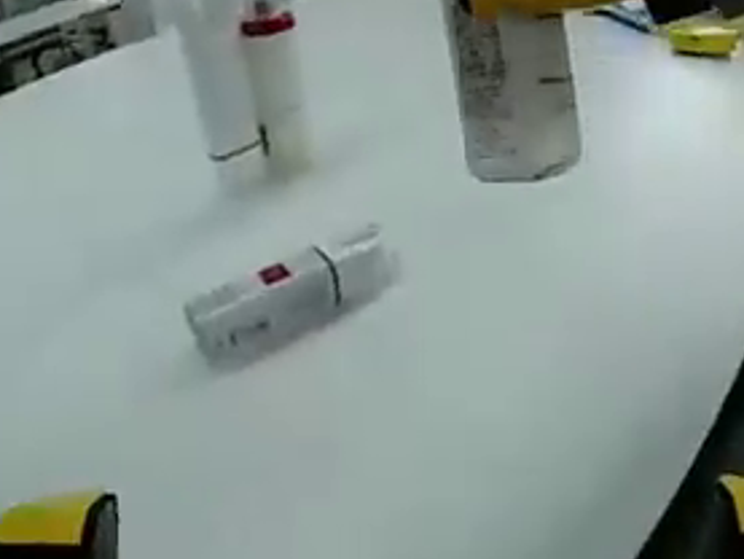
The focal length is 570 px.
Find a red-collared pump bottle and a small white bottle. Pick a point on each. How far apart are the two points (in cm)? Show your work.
Red-collared pump bottle: at (277, 68), depth ≈ 40.1 cm
Small white bottle: at (288, 302), depth ≈ 29.4 cm
Offset across the image ≈ 16.3 cm
Depth offset = 40.1 - 29.4 = 10.7 cm
Straight-line distance = sqrt(offset across the image^2 + depth offset^2) = sqrt(16.3^2 + 10.7^2) = 19.5 cm
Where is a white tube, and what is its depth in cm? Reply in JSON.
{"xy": [224, 68], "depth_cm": 38.2}
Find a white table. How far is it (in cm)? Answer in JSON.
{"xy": [594, 337], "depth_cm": 28.3}
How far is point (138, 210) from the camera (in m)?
0.431
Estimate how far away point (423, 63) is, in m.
0.712
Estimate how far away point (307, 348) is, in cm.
29.1
